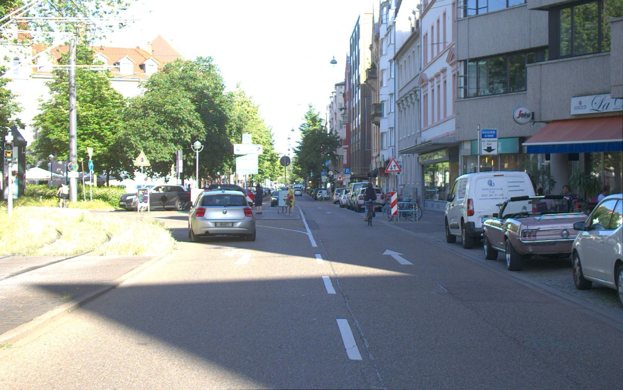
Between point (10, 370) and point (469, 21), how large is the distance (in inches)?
1883

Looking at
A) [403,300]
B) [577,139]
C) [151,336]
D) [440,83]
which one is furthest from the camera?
[440,83]

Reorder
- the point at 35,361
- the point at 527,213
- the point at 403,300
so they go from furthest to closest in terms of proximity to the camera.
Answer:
the point at 527,213
the point at 403,300
the point at 35,361

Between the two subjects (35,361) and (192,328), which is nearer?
(35,361)

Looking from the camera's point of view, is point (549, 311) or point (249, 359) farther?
point (549, 311)

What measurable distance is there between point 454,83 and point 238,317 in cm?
5100

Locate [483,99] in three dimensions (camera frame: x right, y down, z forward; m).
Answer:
(8.42, -4.36, 53.65)

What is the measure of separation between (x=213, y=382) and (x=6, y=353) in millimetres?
2503

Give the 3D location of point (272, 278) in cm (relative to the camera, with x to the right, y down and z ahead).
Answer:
(-61, 140, 1807)

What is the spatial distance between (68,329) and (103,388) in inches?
137

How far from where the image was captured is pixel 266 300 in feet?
48.2

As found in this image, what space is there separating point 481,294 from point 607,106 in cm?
2120

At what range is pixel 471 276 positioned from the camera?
1905cm

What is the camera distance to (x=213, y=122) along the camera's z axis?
72766 mm

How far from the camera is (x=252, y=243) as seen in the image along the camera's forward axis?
93.7ft

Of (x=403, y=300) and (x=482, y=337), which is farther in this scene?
(x=403, y=300)

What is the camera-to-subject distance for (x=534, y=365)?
9.79m

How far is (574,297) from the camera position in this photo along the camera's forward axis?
1589 centimetres

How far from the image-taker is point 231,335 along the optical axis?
1120cm

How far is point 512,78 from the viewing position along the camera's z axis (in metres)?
54.9

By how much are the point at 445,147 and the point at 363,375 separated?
186 feet

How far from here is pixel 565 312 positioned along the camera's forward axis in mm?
13960

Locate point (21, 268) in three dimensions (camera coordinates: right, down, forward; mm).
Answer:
(-4997, 1336, 19294)
